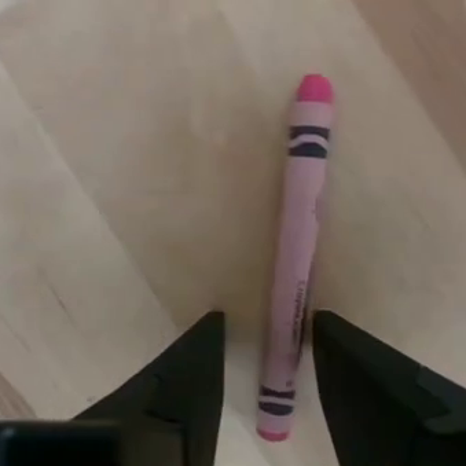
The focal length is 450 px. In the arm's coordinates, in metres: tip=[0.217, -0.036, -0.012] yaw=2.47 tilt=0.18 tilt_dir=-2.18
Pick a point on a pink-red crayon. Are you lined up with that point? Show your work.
Pink-red crayon: pixel (314, 105)
Going straight down, the gripper lands at: (275, 325)
Error right in the image ≈ 0.007 m
Error up in the image ≈ 0.050 m
Image right, in the arm's axes = (cos(yaw), sin(yaw)) = (cos(2.47), sin(2.47)) = (-0.783, 0.622)
Image up, in the arm's axes = (-sin(yaw), cos(yaw)) = (-0.622, -0.783)
Move = error right × image right + error up × image up = 0.007 × (-0.783, 0.622) + 0.050 × (-0.622, -0.783) = (-0.037, -0.035) m
Target = tip + move = (0.217, -0.036) + (-0.037, -0.035) = (0.180, -0.071) m
Length of the move = √((-0.037)² + (-0.035)²) = 0.051 m
Lined up (within 0.02 m)? 0.051 ≥ 0.02, so no
